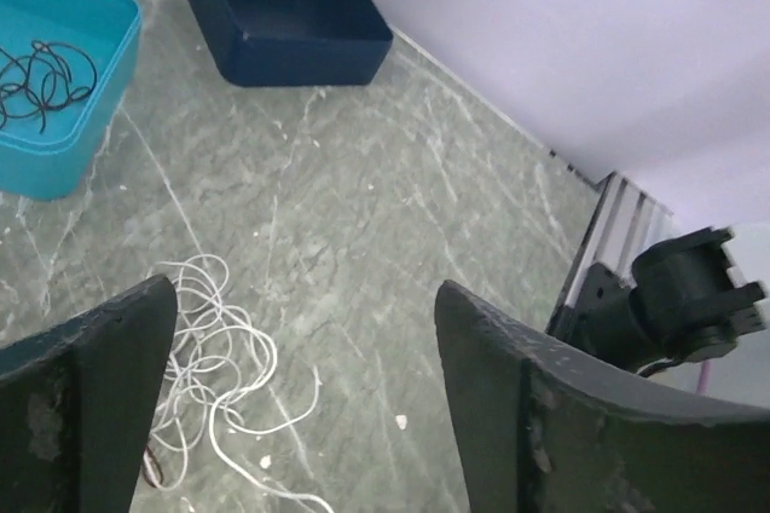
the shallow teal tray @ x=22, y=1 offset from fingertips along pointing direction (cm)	35.1
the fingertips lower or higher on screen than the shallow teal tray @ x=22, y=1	lower
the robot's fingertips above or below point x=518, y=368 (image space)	above
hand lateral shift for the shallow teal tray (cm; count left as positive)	26.0
